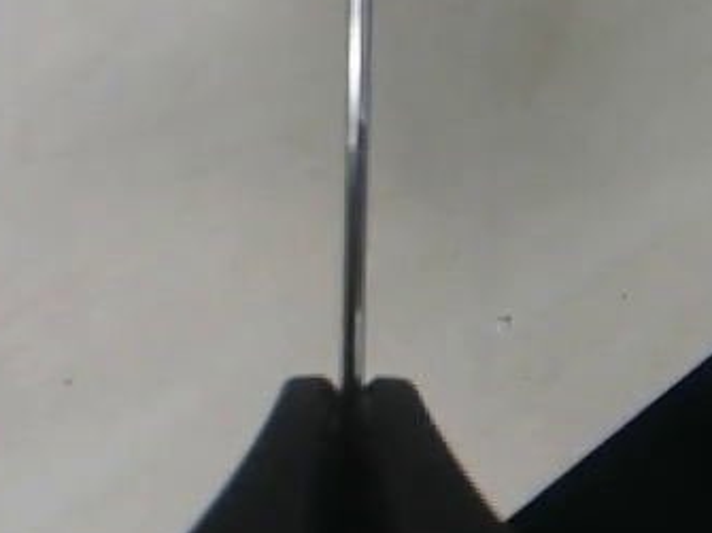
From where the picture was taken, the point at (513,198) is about 24.0 centimeters away.
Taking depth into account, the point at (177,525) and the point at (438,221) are 8.4 centimeters apart.
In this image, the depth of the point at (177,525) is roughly 21.8 centimeters.
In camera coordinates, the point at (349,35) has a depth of 20.7 centimeters.
